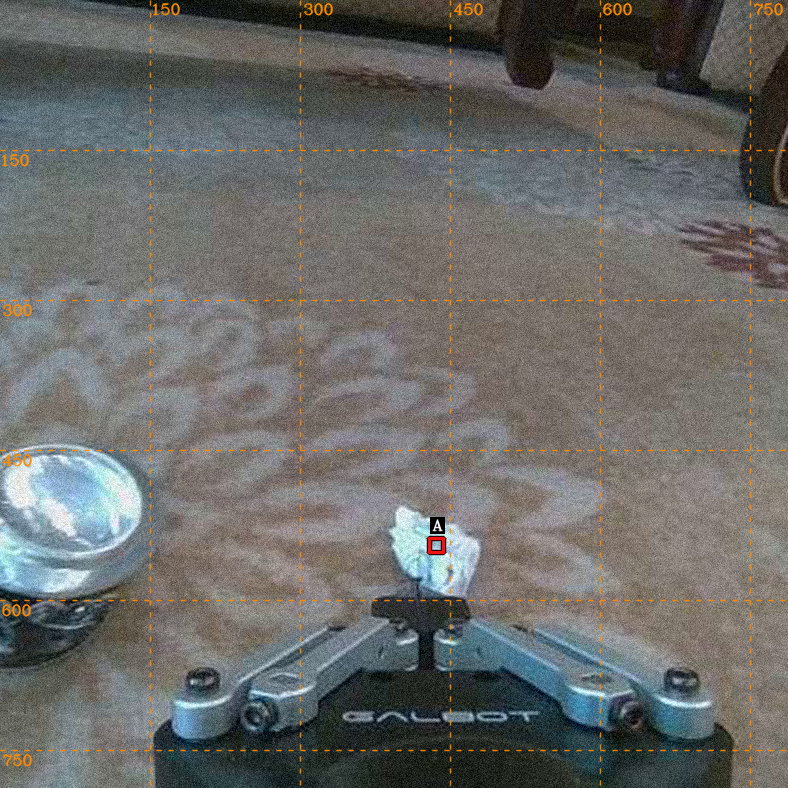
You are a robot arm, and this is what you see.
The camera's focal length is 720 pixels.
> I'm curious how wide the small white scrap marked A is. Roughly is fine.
Close to 3 centimetres.
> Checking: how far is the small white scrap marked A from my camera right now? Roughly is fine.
It's 27 centimetres away.
